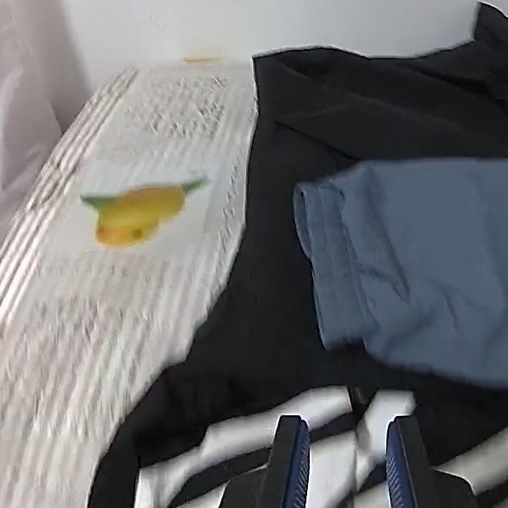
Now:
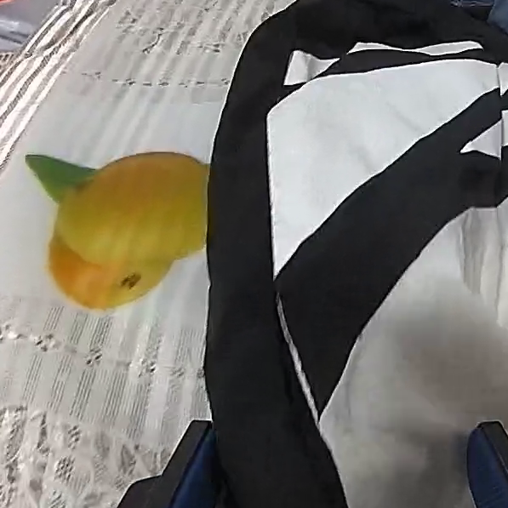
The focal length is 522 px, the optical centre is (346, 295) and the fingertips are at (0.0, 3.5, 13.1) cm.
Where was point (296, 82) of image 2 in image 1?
out of view
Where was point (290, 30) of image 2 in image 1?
[131, 452]
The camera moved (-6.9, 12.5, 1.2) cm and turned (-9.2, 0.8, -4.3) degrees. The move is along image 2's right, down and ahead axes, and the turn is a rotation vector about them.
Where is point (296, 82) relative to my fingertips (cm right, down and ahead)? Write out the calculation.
Same point in image 1: out of view, so can't triangulate
Depth by eye ≈ 16.8 cm
Right of the camera ≈ -1.7 cm
Down from the camera ≈ -7.3 cm
From the fingertips = (right, down, depth) − fingertips = (-1.7, -7.3, 16.8) − (0.0, 3.5, 13.1) = (-1.7, -10.8, 3.7) cm
Between the fingers? no
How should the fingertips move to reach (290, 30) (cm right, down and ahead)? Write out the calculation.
Same point in image 1: (131, 452)
Lens distortion: too large to triangulate
Depth by eye ≈ 18.2 cm
Right of the camera ≈ -2.1 cm
Down from the camera ≈ -10.3 cm
From the fingertips = (right, down, depth) − fingertips = (-2.1, -10.3, 18.2) − (0.0, 3.5, 13.1) = (-2.1, -13.8, 5.1) cm
Between the fingers? no
